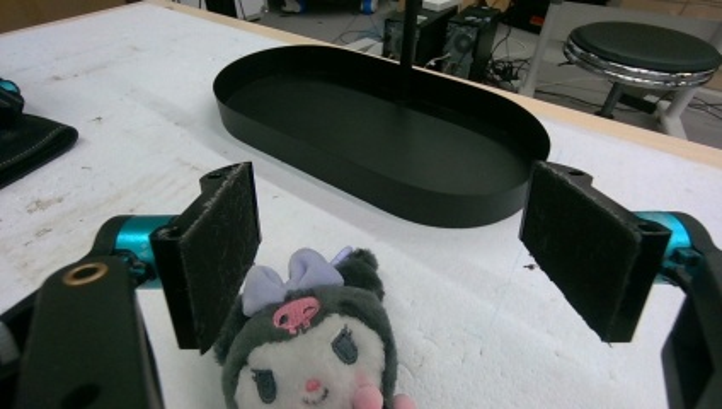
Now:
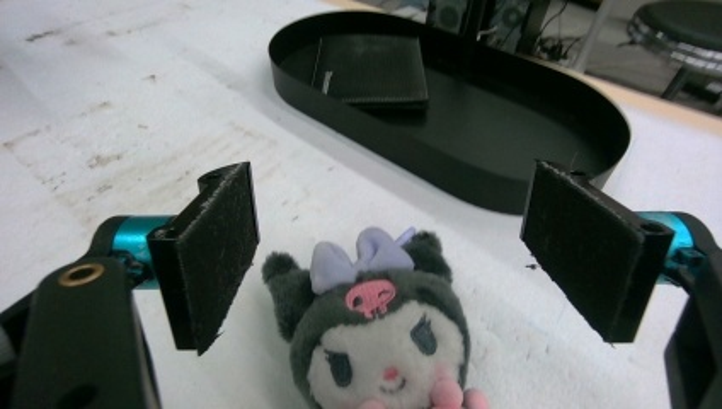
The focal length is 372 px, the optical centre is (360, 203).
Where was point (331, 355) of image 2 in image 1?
[257, 373]
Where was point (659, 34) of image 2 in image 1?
[592, 54]
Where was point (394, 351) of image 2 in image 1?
[315, 364]
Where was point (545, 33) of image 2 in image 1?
[495, 56]
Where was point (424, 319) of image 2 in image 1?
[345, 330]
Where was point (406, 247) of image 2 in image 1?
[339, 265]
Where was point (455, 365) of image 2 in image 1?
[376, 372]
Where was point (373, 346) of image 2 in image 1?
[296, 361]
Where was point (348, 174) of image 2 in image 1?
[292, 201]
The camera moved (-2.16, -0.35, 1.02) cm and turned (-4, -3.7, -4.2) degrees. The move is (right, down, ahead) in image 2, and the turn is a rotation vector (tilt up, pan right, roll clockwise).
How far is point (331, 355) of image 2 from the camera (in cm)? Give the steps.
In image 1: (257, 373)
Lens distortion: small
With the camera's turn undone = (257, 373) rotated by (4, 3.7, 4.2) degrees = (274, 333)
Parallax in x = 274 − 331 = -57 px
Pixels from centre = 274 − 360 = -86 px
Depth = (focal length × move right − pixels from centre × move ahead) / parallax = (372 × (-2.16) − (-86) × 1.02) / (-57) = (-803.52 − (-87.72)) / (-57) = -715.8 / (-57) = 12.6 cm
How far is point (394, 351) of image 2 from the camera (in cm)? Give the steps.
In image 1: (315, 364)
Lens distortion: small
With the camera's turn undone = (315, 364) rotated by (4, 3.7, 4.2) degrees = (330, 330)
Parallax in x = 330 − 394 = -64 px
Pixels from centre = 330 − 360 = -30 px
Depth = (focal length × move right − pixels from centre × move ahead) / parallax = (372 × (-2.16) − (-30) × 1.02) / (-64) = (-803.52 − (-30.6)) / (-64) = -772.92 / (-64) = 12.1 cm
